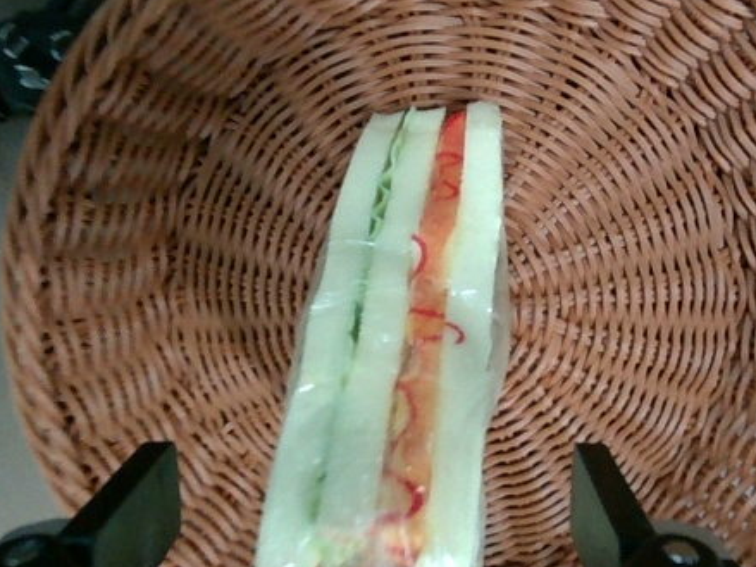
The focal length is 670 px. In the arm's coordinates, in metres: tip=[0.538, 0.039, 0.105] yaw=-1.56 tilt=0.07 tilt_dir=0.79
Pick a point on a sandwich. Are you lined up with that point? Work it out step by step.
Sandwich: at (391, 367)
Spot straight below the gripper: (380, 452)
Gap right in the image ≈ 0.003 m
Gap up in the image ≈ 0.019 m
Image right, in the arm's axes = (cos(yaw), sin(yaw)) = (cos(-1.56), sin(-1.56)) = (0.011, -1.000)
Image up, in the arm's axes = (-sin(yaw), cos(yaw)) = (1.000, 0.011)
Move = gap right × image right + gap up × image up = 0.003 × (0.011, -1.000) + 0.019 × (1.000, 0.011) = (0.019, -0.003) m
New position = tip + move = (0.538, 0.039) + (0.019, -0.003) = (0.557, 0.036) m
Distance to move = √(0.019² + (-0.003)²) = 0.019 m
Lined up (within 0.02 m)? 0.019 < 0.02, so yes
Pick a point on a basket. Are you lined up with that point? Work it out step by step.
Basket: at (701, 161)
Spot straight below the gripper: (380, 452)
Gap right in the image ≈ 0.108 m
Gap up in the image ≈ 0.069 m
Image right, in the arm's axes = (cos(yaw), sin(yaw)) = (cos(-1.56), sin(-1.56)) = (0.011, -1.000)
Image up, in the arm's axes = (-sin(yaw), cos(yaw)) = (1.000, 0.011)
Move = gap right × image right + gap up × image up = 0.108 × (0.011, -1.000) + 0.069 × (1.000, 0.011) = (0.070, -0.107) m
New position = tip + move = (0.538, 0.039) + (0.070, -0.107) = (0.608, -0.068) m
Distance to move = √(0.070² + (-0.107)²) = 0.128 m
Lined up (within 0.02 m)? 0.128 ≥ 0.02, so no
